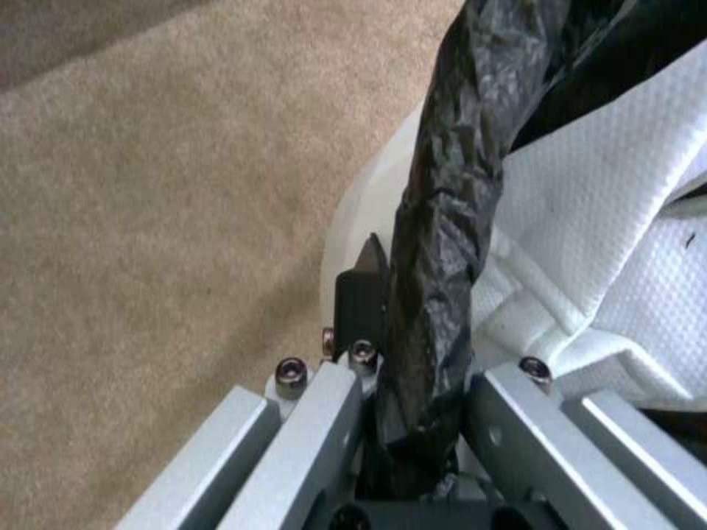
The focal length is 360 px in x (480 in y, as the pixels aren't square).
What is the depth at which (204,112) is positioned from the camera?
43.5 cm

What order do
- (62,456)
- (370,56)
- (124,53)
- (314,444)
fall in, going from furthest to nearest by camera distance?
(370,56), (124,53), (62,456), (314,444)

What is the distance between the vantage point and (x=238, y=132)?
1.463 ft

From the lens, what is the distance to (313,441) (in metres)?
0.07

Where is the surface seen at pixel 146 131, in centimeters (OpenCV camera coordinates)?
(-23.3, -11.4, 40.4)

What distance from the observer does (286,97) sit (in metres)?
0.48

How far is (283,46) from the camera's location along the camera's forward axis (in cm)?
50.0

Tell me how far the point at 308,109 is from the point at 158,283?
0.26 m

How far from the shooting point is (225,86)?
0.45 m

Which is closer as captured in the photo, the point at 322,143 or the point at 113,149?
the point at 113,149

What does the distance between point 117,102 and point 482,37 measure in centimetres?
44.1

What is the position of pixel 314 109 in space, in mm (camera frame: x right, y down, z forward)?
(-52, -162, 497)

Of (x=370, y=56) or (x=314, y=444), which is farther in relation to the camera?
(x=370, y=56)

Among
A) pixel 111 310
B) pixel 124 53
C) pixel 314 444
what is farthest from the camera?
pixel 124 53

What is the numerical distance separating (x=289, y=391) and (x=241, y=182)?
1.228 feet

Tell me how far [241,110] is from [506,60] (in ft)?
1.40

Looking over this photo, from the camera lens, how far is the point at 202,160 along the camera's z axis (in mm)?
421

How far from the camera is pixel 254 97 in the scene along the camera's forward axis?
1.525 feet

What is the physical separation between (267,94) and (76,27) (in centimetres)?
21.4

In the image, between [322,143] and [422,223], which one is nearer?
[422,223]

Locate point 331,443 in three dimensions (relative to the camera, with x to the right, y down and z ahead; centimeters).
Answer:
(-0.4, 2.8, 7.5)

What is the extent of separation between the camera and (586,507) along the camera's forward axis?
61 millimetres

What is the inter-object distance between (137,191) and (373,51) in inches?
14.70
